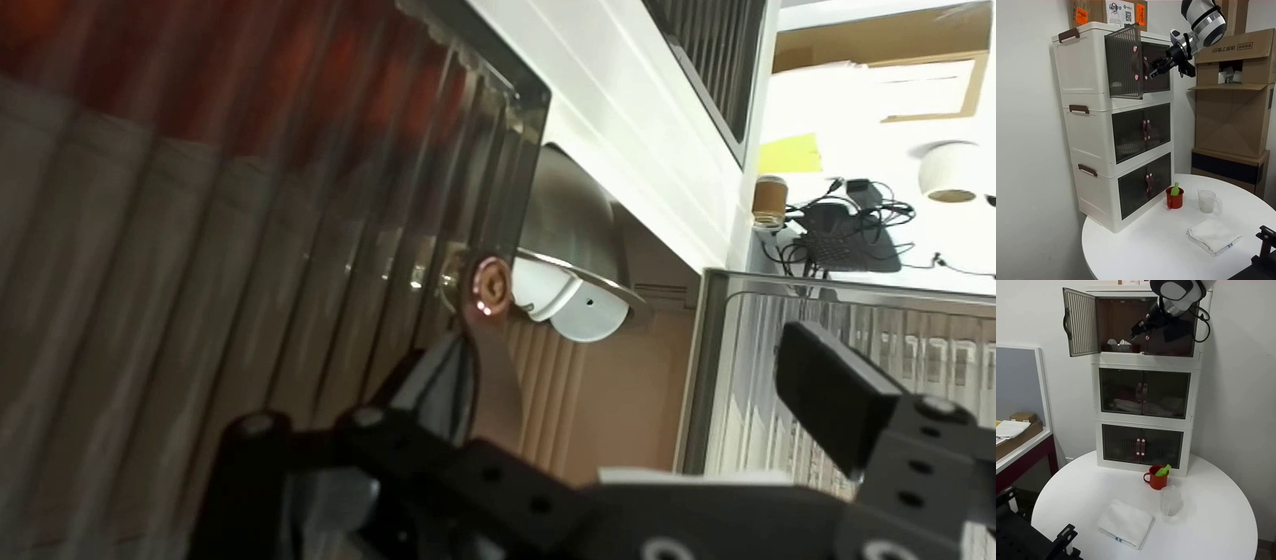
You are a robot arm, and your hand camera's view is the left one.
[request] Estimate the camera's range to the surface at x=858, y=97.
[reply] 97.8 centimetres
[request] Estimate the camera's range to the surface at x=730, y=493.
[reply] 9.5 centimetres
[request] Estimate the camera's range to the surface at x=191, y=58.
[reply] 12.3 centimetres
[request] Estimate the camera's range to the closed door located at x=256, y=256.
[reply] 13.4 centimetres
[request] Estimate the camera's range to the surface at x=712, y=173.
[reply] 31.6 centimetres
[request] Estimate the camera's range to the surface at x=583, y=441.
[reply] 39.6 centimetres
